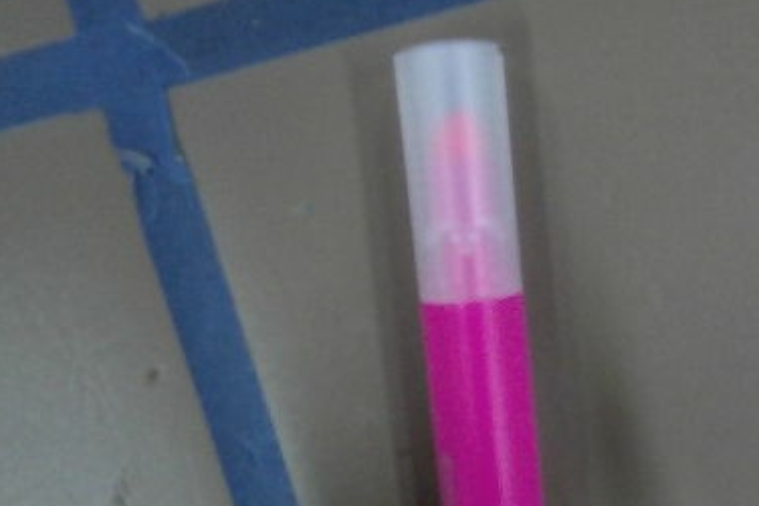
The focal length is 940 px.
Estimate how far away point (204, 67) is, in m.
0.139
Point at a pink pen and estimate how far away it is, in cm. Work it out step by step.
Location: (447, 79)
Edge pixels: (438, 463), (537, 454)
Apparent span = √((537 − 438)² + (463 − 454)²) = 99 px
Physical span ≈ 1.5 cm
Depth = focal length × physical span / apparent span = 940 × 1.5 / 99 = 14.2 cm
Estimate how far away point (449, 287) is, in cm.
13.7
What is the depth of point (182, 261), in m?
0.144
